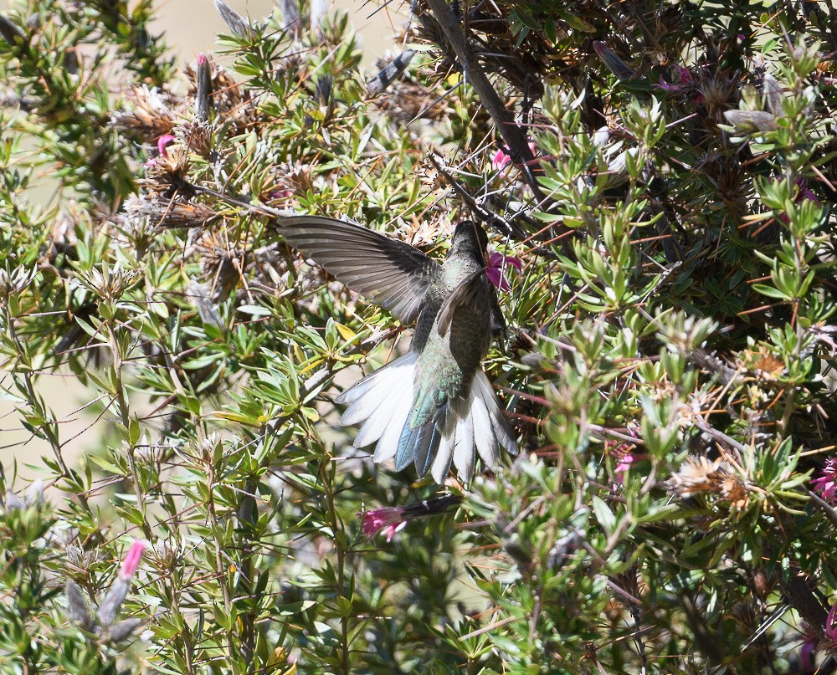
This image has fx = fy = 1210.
Operator: Does the hummingbird lie beyond 0.9m of the camera?
Robot: No
Operator: What is the distance between the hummingbird at [439, 354] and the dried flower head at [169, 212], measured point to point?
Robot: Approx. 0.136m
Operator: Straight-line distance, the point at [256, 56] to the point at [755, 473]?
Robot: Approx. 0.275m
